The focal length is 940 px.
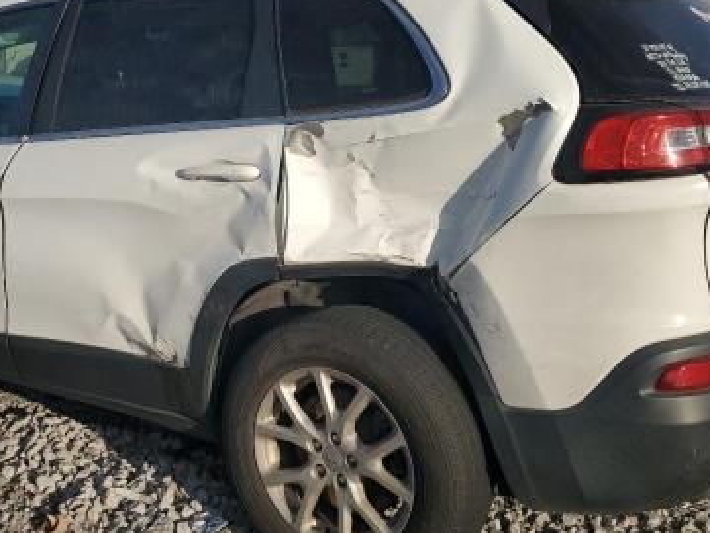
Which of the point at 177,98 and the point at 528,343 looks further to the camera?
the point at 177,98

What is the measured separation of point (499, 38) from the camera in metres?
2.56

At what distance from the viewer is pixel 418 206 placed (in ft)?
8.45

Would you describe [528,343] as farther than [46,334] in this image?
No

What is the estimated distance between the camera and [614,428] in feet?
8.06

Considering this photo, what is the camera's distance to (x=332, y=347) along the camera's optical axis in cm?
266

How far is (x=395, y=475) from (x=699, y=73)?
1389 millimetres

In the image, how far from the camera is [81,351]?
3.22 metres

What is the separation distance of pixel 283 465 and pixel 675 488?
1118 mm

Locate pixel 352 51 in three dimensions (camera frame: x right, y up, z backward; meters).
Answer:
(-0.01, 0.63, -2.76)

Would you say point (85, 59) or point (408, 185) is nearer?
point (408, 185)

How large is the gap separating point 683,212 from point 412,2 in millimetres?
945

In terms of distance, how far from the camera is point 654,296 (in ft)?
7.82

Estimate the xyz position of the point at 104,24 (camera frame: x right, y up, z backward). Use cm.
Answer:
(-89, 86, -325)

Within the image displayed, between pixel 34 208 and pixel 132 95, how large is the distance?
53 cm

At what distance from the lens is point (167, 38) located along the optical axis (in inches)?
123

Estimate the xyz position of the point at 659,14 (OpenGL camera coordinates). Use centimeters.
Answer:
(87, 72, -277)

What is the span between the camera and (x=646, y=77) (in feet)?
8.23

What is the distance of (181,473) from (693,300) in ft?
6.50

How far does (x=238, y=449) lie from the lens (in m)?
2.91

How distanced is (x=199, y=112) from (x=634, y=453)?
1618 millimetres
